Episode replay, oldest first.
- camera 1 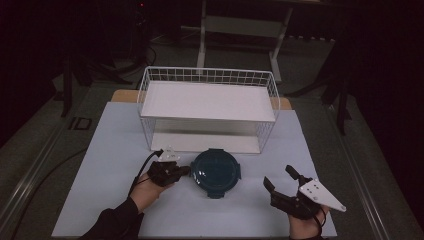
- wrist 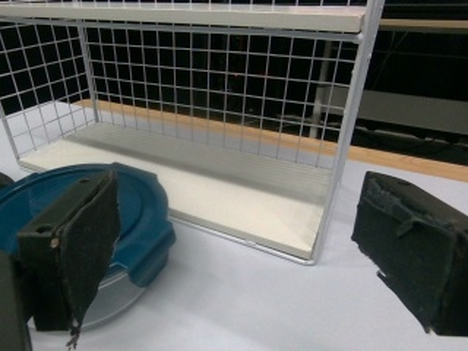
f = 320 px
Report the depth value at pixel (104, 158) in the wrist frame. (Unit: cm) 41.3 cm.
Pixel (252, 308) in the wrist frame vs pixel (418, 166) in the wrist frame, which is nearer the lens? Pixel (252, 308) in the wrist frame.
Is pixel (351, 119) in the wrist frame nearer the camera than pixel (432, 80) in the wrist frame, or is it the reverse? Pixel (351, 119) in the wrist frame.
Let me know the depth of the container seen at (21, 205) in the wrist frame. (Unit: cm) 23.6 cm.
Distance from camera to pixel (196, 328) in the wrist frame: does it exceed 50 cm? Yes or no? No.
